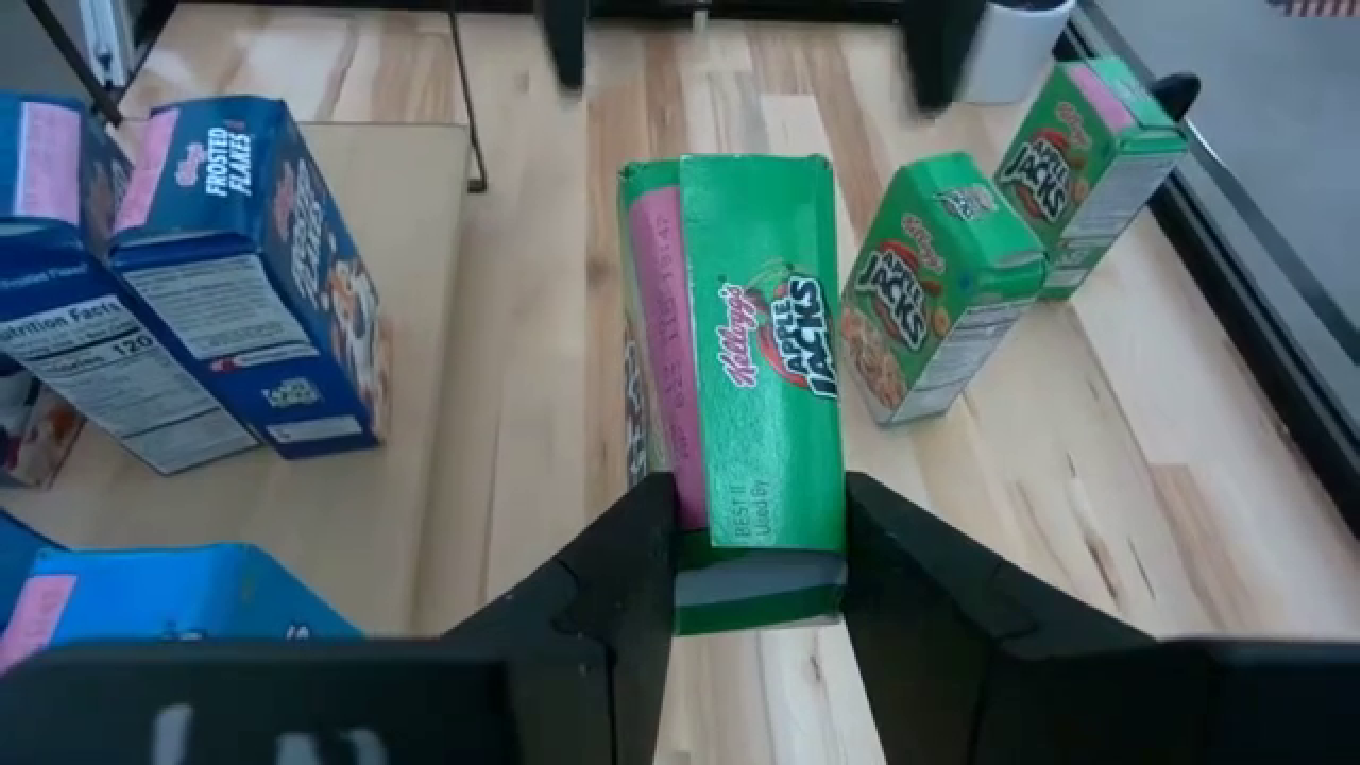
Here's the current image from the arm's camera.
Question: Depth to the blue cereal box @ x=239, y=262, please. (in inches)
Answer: 7.9 inches.

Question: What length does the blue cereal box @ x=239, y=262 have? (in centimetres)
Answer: 13.7 centimetres.

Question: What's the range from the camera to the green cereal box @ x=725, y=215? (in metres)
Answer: 0.111 metres.

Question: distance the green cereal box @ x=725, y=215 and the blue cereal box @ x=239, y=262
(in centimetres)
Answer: 16.6 centimetres.

